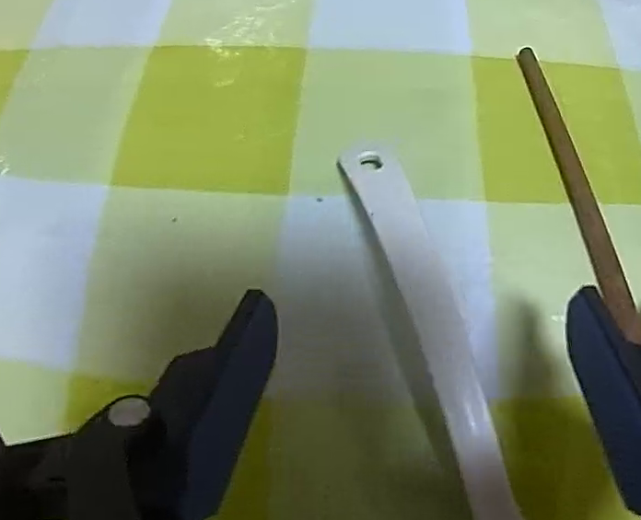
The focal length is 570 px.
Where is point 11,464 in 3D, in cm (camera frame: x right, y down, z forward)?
(-5.1, 3.5, 7.8)

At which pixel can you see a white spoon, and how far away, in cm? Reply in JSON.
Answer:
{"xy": [451, 359], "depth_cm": 13.9}

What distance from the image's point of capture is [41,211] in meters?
0.162

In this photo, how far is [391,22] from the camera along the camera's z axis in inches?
7.27

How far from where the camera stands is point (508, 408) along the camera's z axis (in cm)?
13.3

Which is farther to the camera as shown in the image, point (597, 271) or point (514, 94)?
point (514, 94)

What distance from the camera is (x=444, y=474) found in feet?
0.422

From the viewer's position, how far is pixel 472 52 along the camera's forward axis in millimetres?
178

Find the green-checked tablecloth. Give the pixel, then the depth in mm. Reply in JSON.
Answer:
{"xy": [57, 144], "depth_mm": 172}

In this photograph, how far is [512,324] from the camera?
0.465 ft

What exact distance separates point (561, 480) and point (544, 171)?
9.0 centimetres

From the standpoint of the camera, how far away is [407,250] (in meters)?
0.152

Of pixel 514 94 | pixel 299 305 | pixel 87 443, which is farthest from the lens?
pixel 514 94

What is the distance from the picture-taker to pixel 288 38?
7.26 inches

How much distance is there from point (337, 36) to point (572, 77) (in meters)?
0.083

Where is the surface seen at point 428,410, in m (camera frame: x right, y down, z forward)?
(0.025, 0.037, 0.135)

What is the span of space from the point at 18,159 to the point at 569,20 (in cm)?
20.4

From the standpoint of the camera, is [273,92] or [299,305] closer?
[299,305]

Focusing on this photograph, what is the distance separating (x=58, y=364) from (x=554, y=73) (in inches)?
7.10
